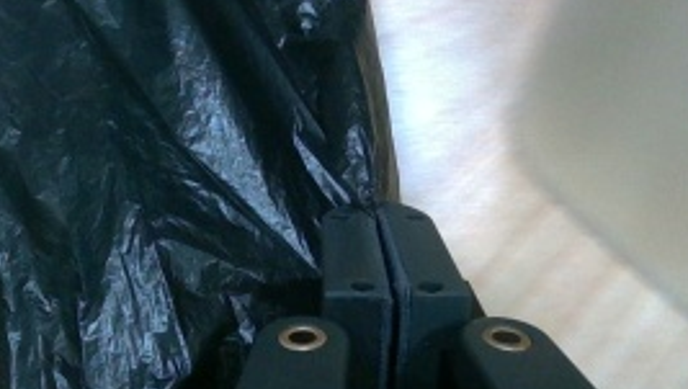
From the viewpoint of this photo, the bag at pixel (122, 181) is 10.7 cm away.
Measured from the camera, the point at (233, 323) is 9.3 cm away.
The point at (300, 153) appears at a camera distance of 11.3 cm.
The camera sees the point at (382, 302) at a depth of 7.9 cm.
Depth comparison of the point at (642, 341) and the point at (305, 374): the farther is the point at (642, 341).
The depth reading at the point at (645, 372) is 11.1 cm.
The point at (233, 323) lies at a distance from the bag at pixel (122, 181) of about 3.7 cm.
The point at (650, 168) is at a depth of 12.9 cm.
